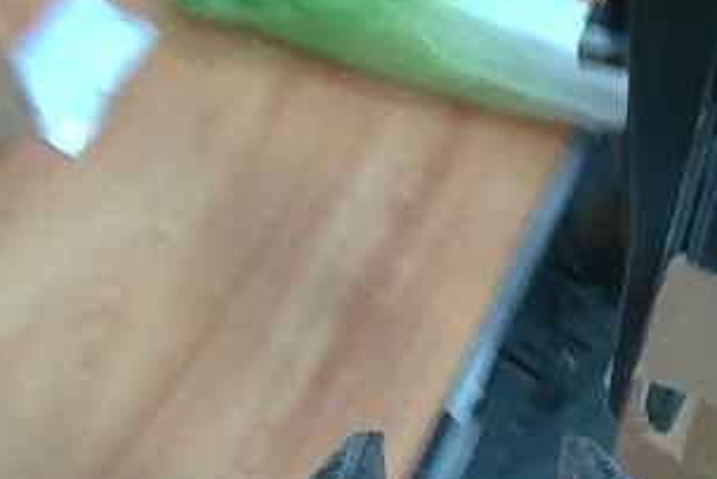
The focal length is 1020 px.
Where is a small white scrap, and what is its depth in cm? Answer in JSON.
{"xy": [88, 41], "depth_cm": 52.5}
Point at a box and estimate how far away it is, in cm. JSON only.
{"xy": [713, 357], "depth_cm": 18.7}
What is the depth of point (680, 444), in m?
0.19
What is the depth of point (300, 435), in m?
0.50
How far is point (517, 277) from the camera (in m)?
0.61
